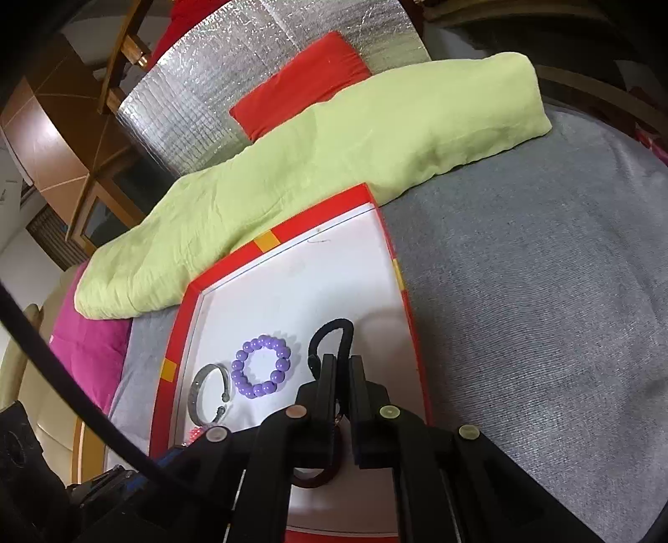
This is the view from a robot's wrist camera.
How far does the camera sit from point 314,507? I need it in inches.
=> 4 inches.
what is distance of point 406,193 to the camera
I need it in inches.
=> 9 inches.
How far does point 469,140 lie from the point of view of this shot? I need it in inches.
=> 7 inches.
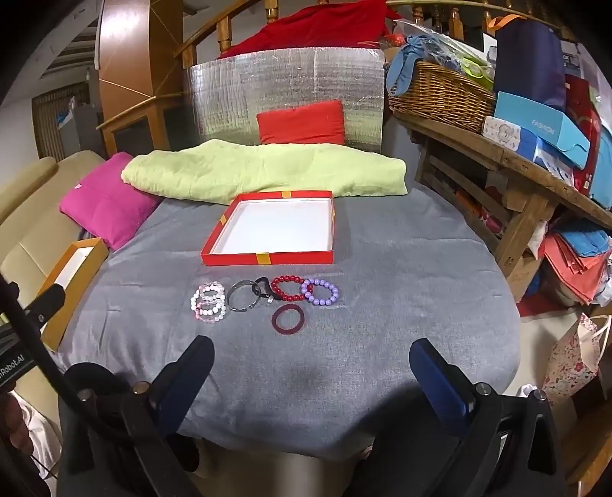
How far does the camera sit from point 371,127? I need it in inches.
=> 38 inches.
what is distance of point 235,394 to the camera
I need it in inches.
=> 11 inches.
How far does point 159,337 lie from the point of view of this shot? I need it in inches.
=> 13 inches.
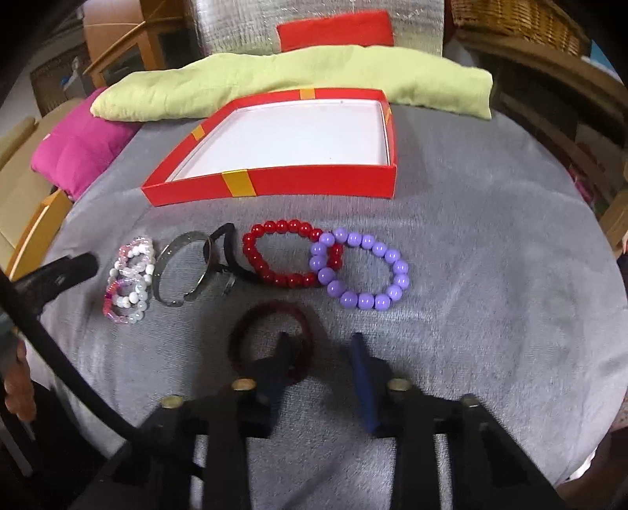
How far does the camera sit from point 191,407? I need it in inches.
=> 3 inches.
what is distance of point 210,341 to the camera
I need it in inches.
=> 5 inches.
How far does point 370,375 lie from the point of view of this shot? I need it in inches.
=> 3 inches.
